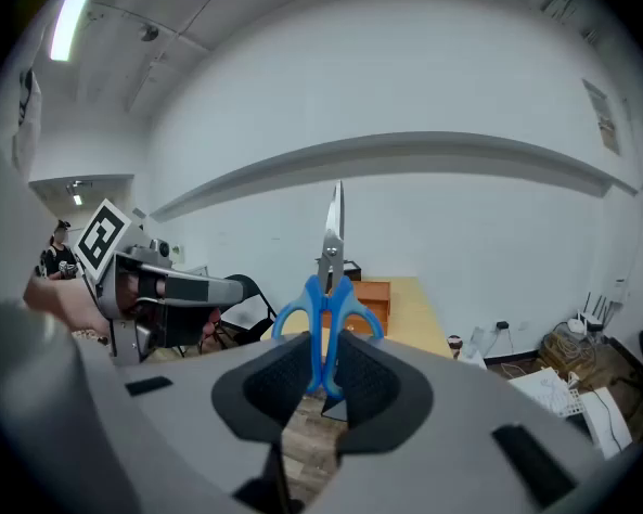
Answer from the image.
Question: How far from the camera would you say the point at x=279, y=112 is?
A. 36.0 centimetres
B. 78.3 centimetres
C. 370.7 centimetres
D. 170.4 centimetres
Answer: B. 78.3 centimetres

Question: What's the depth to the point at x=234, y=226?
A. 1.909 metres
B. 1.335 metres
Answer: B. 1.335 metres

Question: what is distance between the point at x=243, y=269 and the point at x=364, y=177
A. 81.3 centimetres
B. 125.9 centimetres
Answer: B. 125.9 centimetres

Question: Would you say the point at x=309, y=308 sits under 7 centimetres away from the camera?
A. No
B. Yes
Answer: A. No

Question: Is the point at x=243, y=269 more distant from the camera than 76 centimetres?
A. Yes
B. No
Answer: A. Yes

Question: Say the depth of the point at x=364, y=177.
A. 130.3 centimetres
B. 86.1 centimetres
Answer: B. 86.1 centimetres

